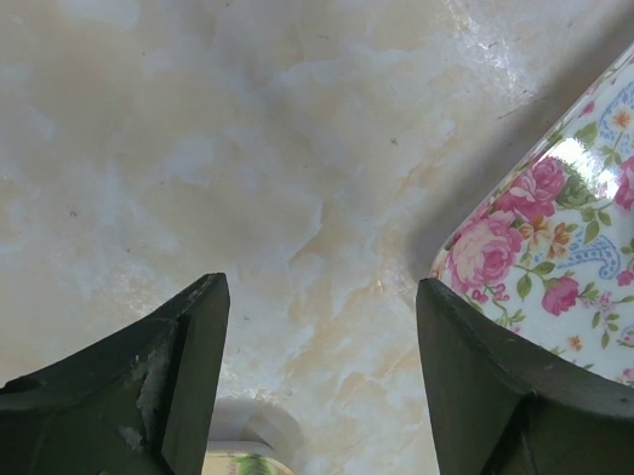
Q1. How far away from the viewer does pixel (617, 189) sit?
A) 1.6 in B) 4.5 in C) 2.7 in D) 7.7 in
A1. D

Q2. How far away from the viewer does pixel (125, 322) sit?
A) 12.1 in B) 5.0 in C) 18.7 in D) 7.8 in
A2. D

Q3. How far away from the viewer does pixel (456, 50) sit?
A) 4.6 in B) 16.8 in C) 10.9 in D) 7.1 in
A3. D

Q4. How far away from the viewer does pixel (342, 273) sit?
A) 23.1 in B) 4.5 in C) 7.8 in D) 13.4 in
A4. C

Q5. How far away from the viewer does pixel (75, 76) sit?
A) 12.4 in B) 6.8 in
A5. B

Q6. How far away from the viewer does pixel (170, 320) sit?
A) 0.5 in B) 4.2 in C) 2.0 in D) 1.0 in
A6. B

